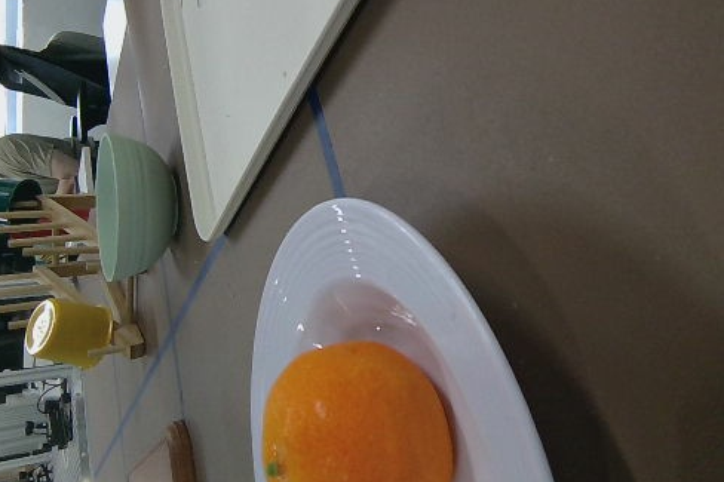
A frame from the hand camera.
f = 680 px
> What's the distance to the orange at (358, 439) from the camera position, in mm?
Roughly 213 mm.
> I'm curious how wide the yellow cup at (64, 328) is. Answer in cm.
Roughly 9.0 cm.
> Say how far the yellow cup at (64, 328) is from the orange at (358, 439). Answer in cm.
Roughly 65.8 cm.
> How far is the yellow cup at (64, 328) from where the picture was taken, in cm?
Roughly 75.9 cm.
